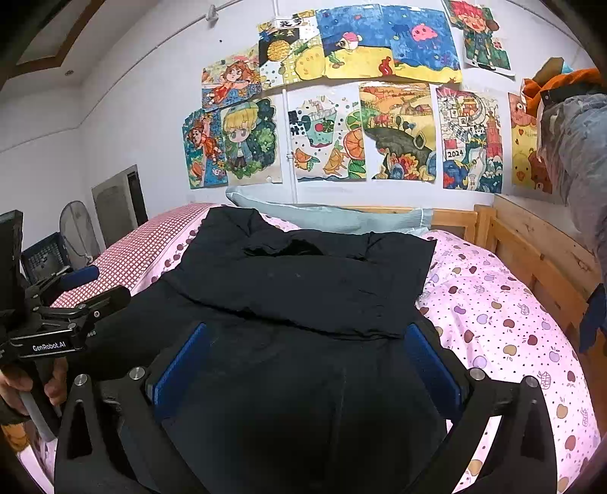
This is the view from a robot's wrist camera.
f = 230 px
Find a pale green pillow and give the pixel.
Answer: (x=341, y=216)
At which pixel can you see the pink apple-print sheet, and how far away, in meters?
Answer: (x=500, y=323), 0.228m
